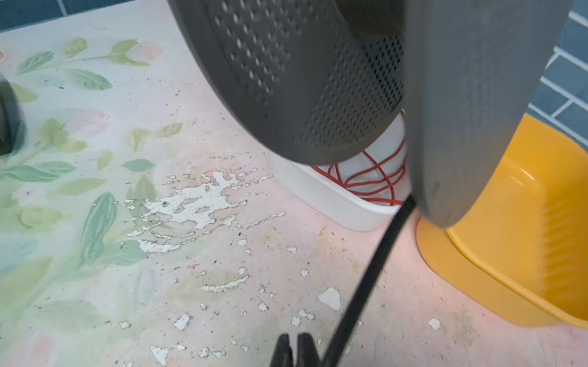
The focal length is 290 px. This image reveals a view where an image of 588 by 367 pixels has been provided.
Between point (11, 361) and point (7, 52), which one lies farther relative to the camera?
point (7, 52)

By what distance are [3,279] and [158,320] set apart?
0.398 feet

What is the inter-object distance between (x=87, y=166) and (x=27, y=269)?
9.8 centimetres

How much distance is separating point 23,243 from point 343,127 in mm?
274

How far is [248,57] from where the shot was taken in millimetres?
92

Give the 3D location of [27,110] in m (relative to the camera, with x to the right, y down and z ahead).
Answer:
(-0.282, -0.072, 0.302)

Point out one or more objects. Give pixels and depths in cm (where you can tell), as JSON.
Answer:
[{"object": "cable", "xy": [371, 271]}, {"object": "spool", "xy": [318, 49], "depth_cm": 11.1}]

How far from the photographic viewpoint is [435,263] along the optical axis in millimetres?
282

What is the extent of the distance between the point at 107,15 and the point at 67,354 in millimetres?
410

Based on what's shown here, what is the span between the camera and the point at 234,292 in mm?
247

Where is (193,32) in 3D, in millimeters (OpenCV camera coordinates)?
(-28, -39, 79)

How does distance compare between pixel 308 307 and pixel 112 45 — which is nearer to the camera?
pixel 308 307

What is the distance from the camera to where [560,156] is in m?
0.365

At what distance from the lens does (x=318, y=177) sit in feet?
0.803

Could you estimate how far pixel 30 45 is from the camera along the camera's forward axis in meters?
0.350

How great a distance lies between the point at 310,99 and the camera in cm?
11.8

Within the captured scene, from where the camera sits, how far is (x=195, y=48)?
0.266 ft

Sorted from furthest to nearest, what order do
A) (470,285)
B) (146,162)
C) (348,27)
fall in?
(146,162) → (470,285) → (348,27)
